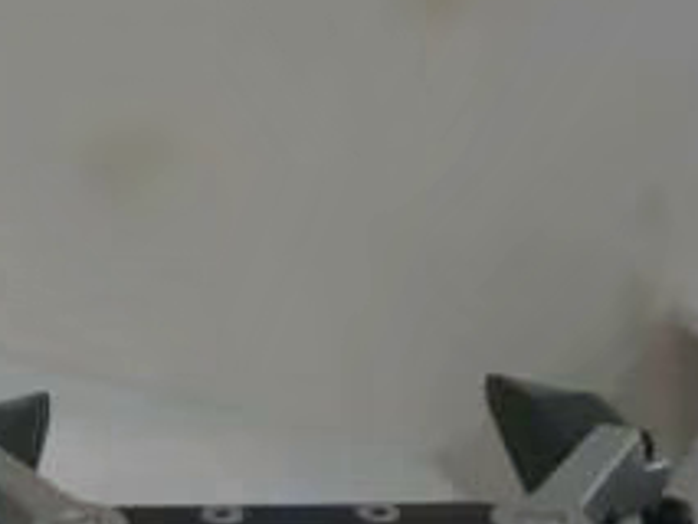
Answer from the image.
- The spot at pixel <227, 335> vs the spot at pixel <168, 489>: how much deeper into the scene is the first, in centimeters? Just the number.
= 17
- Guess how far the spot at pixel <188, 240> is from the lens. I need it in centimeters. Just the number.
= 71
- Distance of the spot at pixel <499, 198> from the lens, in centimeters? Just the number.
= 77
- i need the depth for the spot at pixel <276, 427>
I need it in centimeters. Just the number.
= 74
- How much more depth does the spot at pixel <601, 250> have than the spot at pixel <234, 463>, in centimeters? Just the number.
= 16
